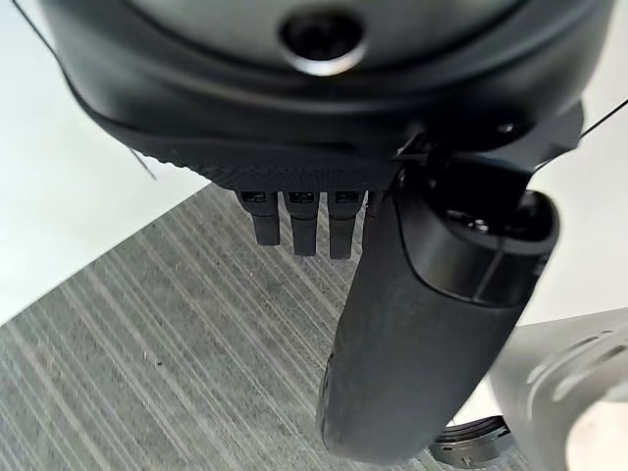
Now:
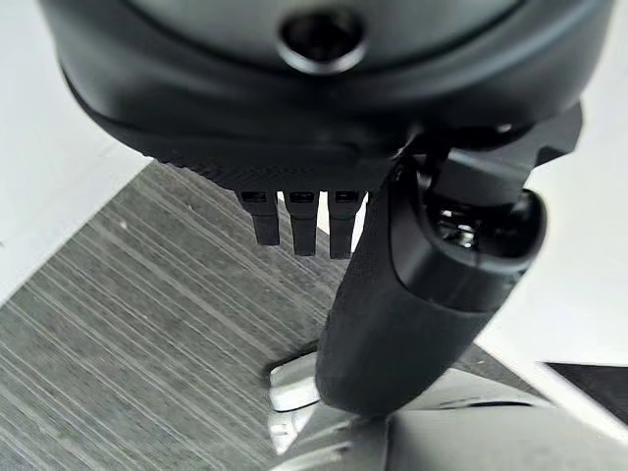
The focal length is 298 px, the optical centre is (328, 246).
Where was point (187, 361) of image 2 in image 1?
[280, 323]
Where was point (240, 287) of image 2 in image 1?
[336, 267]
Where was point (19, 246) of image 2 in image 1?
[168, 188]
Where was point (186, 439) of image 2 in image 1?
[267, 394]
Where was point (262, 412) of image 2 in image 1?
hidden
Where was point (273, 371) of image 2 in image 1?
hidden
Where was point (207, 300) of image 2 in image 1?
[305, 272]
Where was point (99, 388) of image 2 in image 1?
[202, 328]
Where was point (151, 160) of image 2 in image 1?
hidden
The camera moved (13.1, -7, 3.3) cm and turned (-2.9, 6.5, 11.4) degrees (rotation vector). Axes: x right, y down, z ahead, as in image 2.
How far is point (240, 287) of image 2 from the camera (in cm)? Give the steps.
In image 1: (336, 267)
Lens distortion: small
With the camera's turn undone = (336, 267) rotated by (2.9, -6.5, -11.4) degrees = (305, 253)
Parallax in x = 305 − 240 = 65 px
Pixels from centre = 305 − 328 = -23 px
Depth = (focal length × move right − pixels from centre × move ahead) ÷ parallax = (298 × 13.1 − (-23) × 3.3) ÷ 65 = (3903.8 − (-75.9)) ÷ 65 = 3979.7 ÷ 65 = 61.2 cm
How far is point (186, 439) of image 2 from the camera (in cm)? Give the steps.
In image 1: (267, 394)
Lens distortion: small
With the camera's turn undone = (267, 394) rotated by (2.9, -6.5, -11.4) degrees = (262, 391)
Parallax in x = 262 − 186 = 76 px
Pixels from centre = 262 − 328 = -66 px
Depth = (focal length × move right − pixels from centre × move ahead) ÷ parallax = (298 × 13.1 − (-66) × 3.3) ÷ 76 = (3903.8 − (-217.8)) ÷ 76 = 4121.6 ÷ 76 = 54.2 cm
